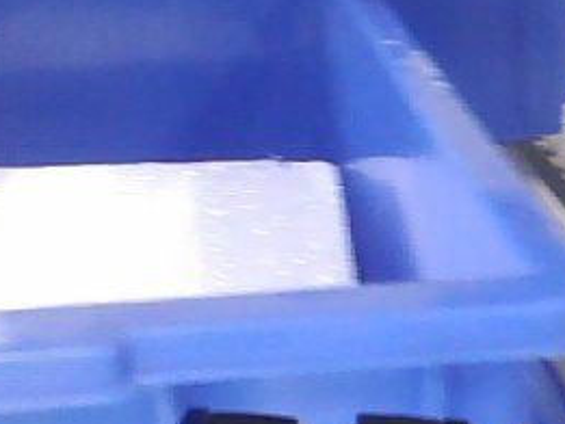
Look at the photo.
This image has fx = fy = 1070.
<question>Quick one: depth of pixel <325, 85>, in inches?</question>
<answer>25.2</answer>
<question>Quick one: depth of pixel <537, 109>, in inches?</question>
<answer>29.9</answer>
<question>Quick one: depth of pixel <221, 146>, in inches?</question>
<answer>27.9</answer>
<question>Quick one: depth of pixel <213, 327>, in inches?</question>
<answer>9.8</answer>
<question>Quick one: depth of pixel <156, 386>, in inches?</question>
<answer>9.8</answer>
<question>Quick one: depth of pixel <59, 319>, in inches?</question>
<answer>9.9</answer>
